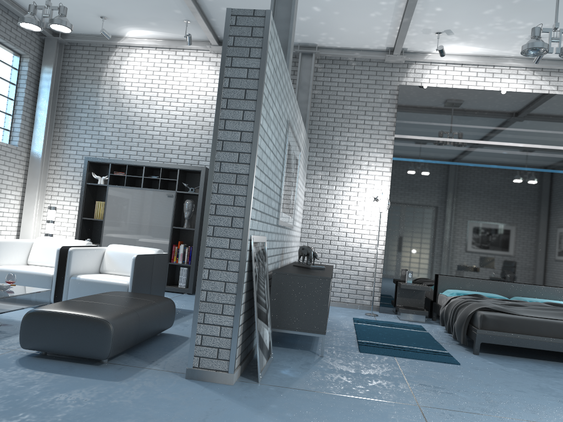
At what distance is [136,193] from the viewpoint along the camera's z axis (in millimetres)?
7413

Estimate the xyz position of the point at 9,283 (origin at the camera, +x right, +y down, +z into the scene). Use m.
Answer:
(-2.41, 0.64, 4.31)

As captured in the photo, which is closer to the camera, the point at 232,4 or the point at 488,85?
the point at 232,4

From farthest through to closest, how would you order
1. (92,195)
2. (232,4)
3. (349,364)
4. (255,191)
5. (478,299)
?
(92,195)
(232,4)
(478,299)
(349,364)
(255,191)

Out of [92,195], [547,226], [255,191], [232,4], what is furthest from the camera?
[92,195]

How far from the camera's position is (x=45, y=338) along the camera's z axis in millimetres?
3282

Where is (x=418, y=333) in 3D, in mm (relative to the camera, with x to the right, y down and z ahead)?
(1621, 1451, 5784)

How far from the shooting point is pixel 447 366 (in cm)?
427

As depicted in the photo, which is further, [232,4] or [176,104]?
[176,104]

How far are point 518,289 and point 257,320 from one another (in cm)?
510

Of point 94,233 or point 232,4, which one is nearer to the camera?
point 232,4

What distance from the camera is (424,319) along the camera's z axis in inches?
267

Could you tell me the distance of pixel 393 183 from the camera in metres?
7.41

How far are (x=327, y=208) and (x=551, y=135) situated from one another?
3461mm

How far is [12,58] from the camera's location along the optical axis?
777 cm

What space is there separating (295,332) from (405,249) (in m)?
3.61

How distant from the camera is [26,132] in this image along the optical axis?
26.1 feet

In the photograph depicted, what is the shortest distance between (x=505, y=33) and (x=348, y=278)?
408 centimetres

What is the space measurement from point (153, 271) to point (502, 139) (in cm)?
536

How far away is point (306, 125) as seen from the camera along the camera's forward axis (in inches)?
294

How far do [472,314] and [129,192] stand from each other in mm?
5083

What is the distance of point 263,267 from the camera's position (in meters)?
3.77

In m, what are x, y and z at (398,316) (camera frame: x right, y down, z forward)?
(1.68, 1.52, 7.02)
